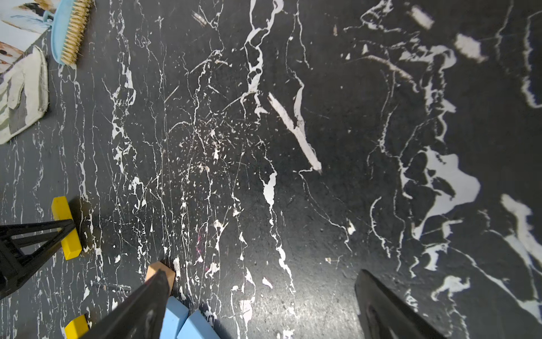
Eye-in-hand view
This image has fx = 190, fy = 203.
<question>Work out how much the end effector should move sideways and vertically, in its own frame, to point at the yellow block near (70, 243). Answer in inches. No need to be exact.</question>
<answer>11 inches to the left, 5 inches down</answer>
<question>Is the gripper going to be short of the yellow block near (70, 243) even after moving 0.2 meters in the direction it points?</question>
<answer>no</answer>
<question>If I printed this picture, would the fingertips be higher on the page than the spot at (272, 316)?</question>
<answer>yes</answer>
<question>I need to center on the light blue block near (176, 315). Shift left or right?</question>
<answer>left</answer>
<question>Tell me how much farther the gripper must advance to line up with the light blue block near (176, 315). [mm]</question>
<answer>about 51 millimeters</answer>
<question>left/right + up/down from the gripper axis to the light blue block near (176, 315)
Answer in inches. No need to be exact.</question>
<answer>4 inches to the left, 5 inches down</answer>
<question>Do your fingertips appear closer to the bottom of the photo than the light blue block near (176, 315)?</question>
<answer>no</answer>
